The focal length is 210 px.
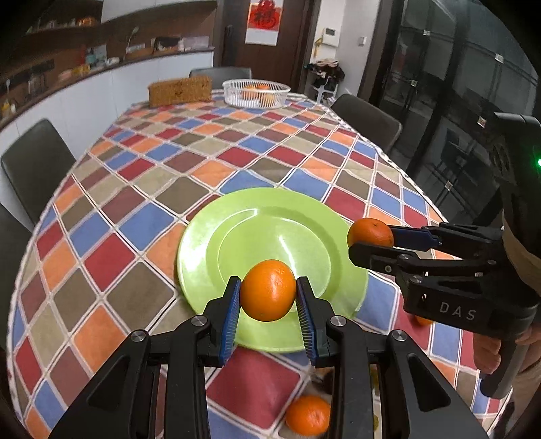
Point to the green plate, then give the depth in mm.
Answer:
(237, 216), 270 mm

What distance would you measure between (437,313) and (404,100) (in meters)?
1.811

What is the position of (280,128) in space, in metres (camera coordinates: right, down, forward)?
(0.034, -0.281, 0.531)

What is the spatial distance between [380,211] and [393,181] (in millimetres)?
155

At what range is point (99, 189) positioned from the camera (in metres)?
0.294

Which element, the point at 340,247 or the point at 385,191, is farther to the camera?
the point at 385,191

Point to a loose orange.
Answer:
[308,419]

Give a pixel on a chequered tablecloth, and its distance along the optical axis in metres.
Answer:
[142,189], 0.303 metres

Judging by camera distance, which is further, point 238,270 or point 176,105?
point 176,105

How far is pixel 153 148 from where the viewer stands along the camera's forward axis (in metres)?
0.402

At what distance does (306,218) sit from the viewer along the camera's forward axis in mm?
283

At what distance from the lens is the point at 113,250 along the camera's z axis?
8.68 inches

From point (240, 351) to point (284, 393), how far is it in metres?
0.060

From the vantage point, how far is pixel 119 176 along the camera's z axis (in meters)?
0.323

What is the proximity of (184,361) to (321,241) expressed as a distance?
235 mm

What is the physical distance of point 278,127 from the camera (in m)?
0.536

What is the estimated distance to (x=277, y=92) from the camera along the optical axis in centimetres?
59.2

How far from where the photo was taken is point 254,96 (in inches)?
24.58

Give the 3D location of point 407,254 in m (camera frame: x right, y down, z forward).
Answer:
(0.088, 0.016, 0.110)
